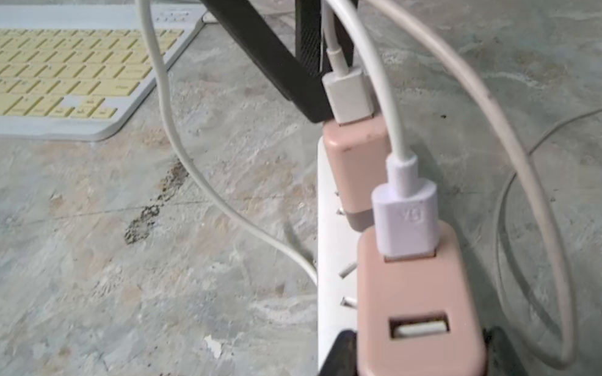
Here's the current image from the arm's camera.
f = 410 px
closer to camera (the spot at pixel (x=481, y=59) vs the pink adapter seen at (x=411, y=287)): pink adapter seen at (x=411, y=287)
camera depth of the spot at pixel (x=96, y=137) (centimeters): 31.4
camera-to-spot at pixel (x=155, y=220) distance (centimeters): 25.9
